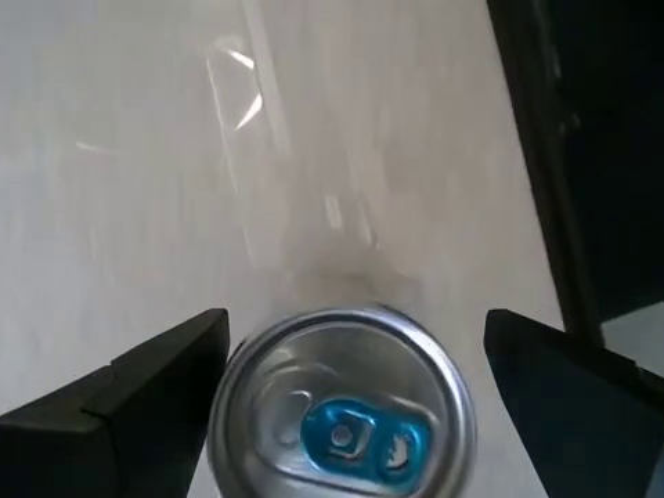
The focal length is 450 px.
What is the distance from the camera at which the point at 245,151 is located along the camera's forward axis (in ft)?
0.72

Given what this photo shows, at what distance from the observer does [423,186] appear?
0.22m

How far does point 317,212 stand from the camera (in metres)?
0.22

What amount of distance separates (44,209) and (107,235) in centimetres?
3.3

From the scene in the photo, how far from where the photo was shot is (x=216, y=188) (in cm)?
21.8

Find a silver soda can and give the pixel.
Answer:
(347, 401)

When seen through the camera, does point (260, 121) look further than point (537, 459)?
Yes

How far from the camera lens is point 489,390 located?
0.733 ft

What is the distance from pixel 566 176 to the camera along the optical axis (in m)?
0.23

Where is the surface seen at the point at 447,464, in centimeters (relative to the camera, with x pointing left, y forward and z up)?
(-3.0, 11.6, -5.6)

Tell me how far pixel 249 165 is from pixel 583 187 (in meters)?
0.17

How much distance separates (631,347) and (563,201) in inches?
3.26

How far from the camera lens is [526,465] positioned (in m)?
0.22

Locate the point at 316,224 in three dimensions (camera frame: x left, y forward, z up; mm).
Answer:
(8, 220, 12)

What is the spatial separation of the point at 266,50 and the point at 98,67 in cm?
8.2

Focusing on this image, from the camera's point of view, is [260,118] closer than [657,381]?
No

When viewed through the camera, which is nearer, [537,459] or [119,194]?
[537,459]

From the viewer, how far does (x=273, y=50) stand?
0.723 feet
